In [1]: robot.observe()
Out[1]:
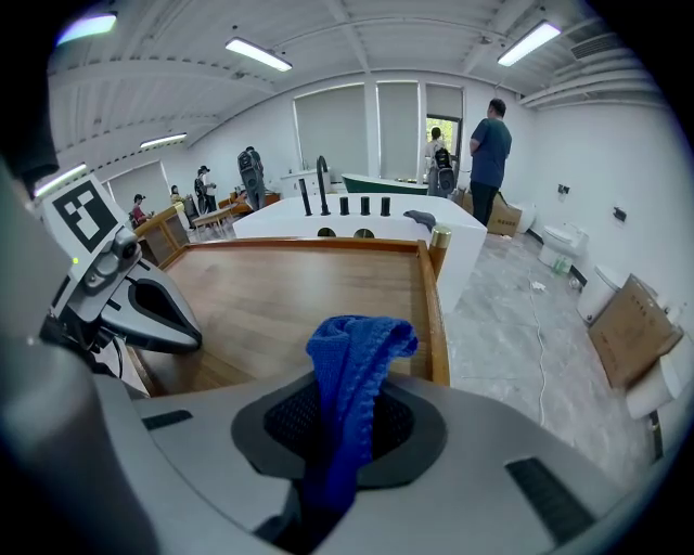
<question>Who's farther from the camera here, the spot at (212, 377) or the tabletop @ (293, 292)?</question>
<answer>the tabletop @ (293, 292)</answer>
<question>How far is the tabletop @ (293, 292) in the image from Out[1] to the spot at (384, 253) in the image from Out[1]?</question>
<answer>about 13.9 cm</answer>
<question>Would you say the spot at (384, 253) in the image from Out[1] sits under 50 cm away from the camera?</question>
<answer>yes</answer>
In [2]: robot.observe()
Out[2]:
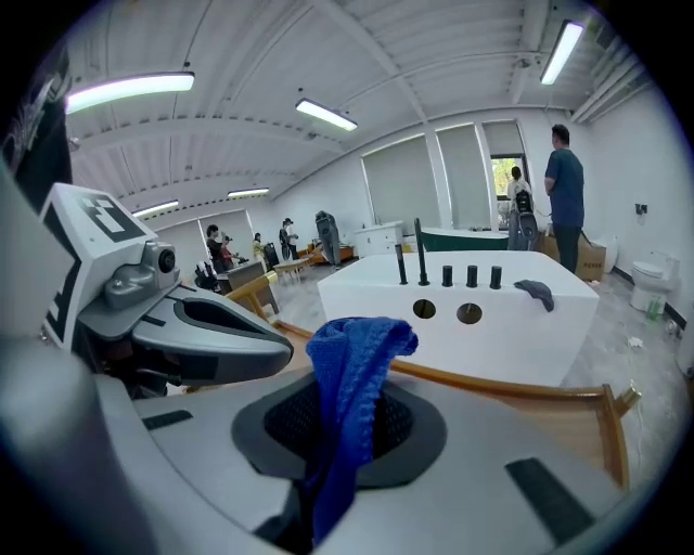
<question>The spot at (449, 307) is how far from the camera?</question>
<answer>about 64.4 cm</answer>
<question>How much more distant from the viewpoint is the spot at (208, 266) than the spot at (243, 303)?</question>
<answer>about 240.2 cm</answer>
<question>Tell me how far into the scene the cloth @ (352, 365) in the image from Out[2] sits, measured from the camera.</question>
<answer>about 7.7 cm</answer>
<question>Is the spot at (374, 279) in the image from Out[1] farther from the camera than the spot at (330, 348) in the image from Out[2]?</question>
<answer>yes</answer>
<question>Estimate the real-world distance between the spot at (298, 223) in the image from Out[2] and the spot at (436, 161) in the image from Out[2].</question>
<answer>about 413.7 cm</answer>
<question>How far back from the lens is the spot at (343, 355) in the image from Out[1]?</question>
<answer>about 8.2 cm</answer>
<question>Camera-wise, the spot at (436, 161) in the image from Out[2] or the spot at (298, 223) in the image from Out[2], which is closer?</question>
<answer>the spot at (436, 161) in the image from Out[2]</answer>
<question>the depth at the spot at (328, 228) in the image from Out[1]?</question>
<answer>about 83.1 cm</answer>
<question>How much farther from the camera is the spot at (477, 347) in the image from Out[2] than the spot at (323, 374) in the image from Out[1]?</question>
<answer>52.6 cm</answer>
